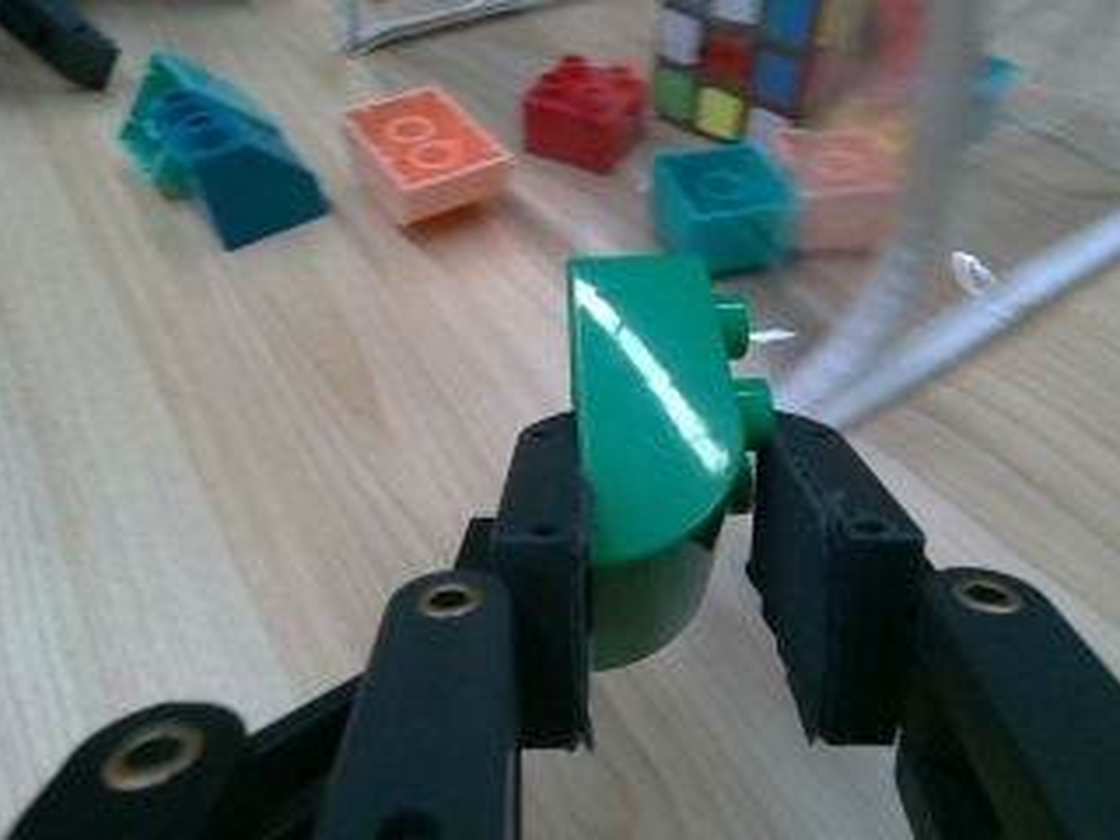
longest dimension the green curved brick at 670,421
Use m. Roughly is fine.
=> Probably 0.05 metres.
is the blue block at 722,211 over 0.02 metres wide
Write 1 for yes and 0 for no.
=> 1
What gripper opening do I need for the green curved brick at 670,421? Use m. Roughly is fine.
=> Probably around 0.02 metres.
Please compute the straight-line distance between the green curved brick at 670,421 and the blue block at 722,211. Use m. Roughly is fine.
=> About 0.13 metres apart.
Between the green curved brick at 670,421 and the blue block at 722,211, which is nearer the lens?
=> It's the green curved brick.
